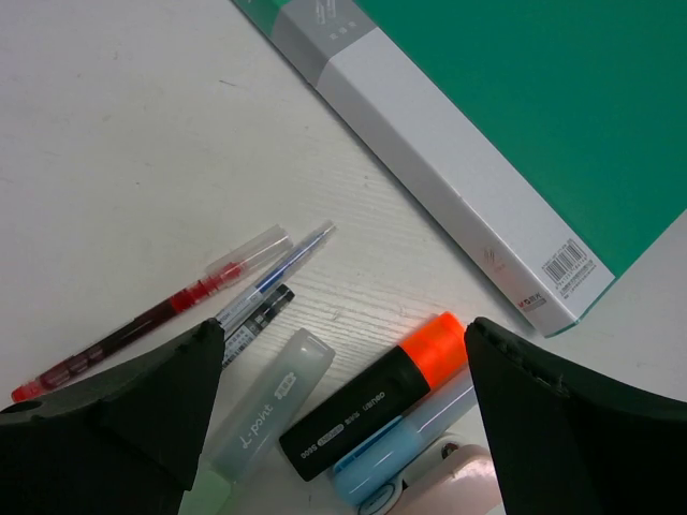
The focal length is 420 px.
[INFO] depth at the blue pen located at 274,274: 212 mm.
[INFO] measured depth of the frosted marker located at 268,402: 188 mm.
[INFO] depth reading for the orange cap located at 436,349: 205 mm.
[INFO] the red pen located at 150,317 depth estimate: 198 mm.
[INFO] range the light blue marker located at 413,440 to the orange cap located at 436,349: 43 mm.
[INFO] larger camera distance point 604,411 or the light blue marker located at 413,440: The light blue marker located at 413,440.
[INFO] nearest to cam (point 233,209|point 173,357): Point 173,357.
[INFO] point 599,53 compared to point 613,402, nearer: Point 613,402.
